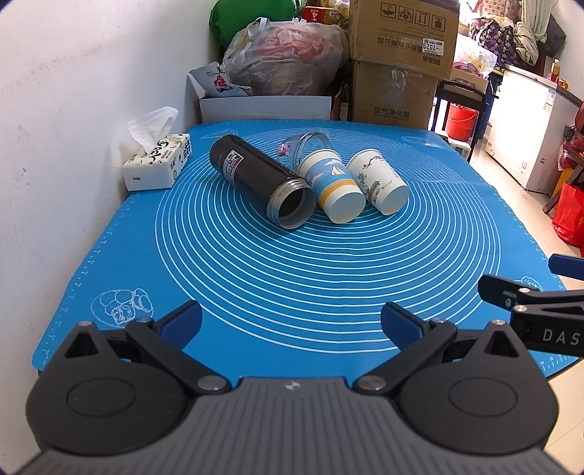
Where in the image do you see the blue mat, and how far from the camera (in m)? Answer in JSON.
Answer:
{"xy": [292, 274], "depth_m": 0.273}

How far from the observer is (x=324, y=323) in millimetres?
230

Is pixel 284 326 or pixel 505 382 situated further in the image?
pixel 284 326

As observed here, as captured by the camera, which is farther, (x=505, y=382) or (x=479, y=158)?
(x=479, y=158)

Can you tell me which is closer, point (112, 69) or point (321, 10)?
point (112, 69)

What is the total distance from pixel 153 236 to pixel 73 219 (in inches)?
4.96

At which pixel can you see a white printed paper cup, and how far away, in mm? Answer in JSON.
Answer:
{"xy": [378, 181], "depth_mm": 328}

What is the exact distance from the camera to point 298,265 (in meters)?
0.283

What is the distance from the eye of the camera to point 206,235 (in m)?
0.317

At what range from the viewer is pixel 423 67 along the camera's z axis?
51.1 cm

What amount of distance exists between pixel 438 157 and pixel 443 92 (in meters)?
0.319

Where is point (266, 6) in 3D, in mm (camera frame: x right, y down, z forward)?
(-77, -673, 574)

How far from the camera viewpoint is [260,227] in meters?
0.329

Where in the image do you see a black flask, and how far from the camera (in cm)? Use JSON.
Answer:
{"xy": [261, 181], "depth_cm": 30.8}

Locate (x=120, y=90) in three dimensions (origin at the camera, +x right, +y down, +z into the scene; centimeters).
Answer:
(-29.0, -24.8, 33.8)

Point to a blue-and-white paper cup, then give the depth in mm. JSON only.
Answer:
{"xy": [330, 183], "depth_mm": 314}

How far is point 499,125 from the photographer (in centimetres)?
160.9

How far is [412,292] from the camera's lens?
0.254m

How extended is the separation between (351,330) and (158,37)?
24.51 inches

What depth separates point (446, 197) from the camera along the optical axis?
1.276ft

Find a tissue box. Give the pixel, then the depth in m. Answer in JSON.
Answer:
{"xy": [159, 163], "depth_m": 0.369}
